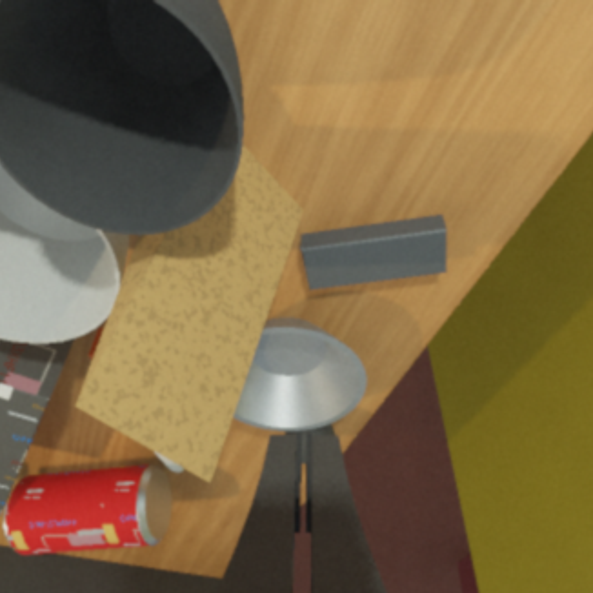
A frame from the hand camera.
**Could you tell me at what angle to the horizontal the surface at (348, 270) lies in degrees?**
About 0°.

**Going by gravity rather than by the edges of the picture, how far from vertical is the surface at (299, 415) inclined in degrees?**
About 34°.

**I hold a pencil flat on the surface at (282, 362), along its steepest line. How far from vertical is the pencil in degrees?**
About 90°.

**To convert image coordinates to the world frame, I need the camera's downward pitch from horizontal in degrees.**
About 49°.

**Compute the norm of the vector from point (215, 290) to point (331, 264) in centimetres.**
About 9.1 centimeters.

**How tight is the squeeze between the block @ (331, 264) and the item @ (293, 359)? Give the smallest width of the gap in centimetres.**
About 2.2 centimeters.

